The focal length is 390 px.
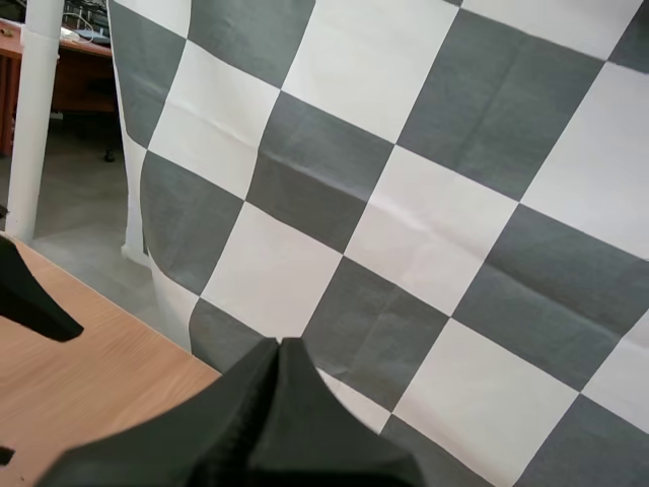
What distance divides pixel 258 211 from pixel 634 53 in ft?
1.444

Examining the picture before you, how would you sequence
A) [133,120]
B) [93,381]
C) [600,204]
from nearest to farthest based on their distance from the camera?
[600,204] < [93,381] < [133,120]

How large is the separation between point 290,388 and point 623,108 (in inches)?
17.77

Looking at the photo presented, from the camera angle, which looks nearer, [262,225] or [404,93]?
[404,93]

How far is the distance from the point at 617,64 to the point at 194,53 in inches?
18.63

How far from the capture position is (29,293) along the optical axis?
22.7 centimetres

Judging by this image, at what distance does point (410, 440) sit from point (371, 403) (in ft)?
0.219

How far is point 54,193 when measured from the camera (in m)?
1.975

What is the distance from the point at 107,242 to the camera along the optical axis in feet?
5.819

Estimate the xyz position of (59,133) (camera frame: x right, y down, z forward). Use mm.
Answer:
(-1822, -777, 2647)

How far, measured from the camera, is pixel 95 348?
507 millimetres

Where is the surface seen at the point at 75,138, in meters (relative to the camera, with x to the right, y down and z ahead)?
(-1.738, -0.753, 2.688)

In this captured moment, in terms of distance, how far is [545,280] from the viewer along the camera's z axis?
0.428 m

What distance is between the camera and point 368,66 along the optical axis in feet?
1.469

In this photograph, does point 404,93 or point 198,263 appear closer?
point 404,93

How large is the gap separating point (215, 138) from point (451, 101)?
0.991ft

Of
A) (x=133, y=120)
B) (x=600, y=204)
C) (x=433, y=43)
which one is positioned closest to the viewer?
(x=600, y=204)

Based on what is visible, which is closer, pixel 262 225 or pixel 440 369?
pixel 440 369

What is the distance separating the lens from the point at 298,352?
0.105 m

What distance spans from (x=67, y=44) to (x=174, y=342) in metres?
2.659

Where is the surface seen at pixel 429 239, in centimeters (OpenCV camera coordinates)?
(12.3, -0.9, 47.4)

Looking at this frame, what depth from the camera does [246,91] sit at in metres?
0.496

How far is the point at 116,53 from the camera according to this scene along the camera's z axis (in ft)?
1.730
